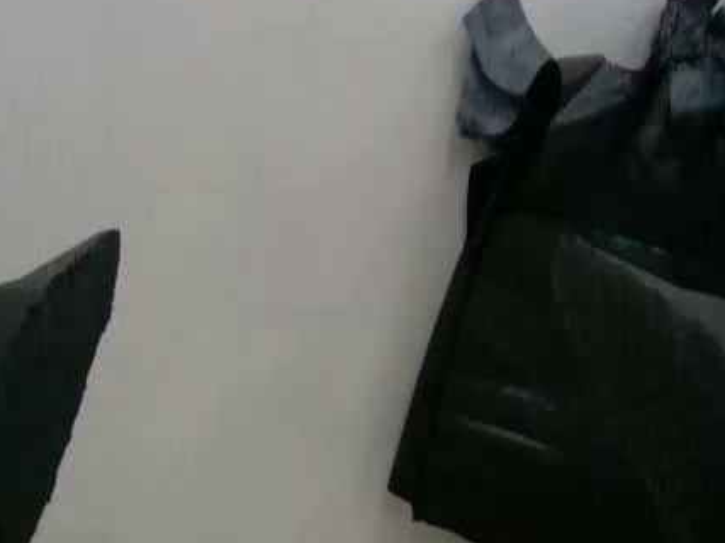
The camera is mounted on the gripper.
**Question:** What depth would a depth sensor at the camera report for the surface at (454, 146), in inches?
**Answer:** approximately 20.0 in

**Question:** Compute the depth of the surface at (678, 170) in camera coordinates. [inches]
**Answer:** approximately 18.6 in

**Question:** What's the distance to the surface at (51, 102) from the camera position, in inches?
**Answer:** approximately 17.5 in

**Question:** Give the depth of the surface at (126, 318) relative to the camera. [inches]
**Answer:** approximately 19.4 in

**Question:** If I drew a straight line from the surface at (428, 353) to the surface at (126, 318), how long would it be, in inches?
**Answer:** approximately 11.0 in

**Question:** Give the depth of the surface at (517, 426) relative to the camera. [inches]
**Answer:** approximately 20.3 in

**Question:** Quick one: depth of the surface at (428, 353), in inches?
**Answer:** approximately 20.0 in

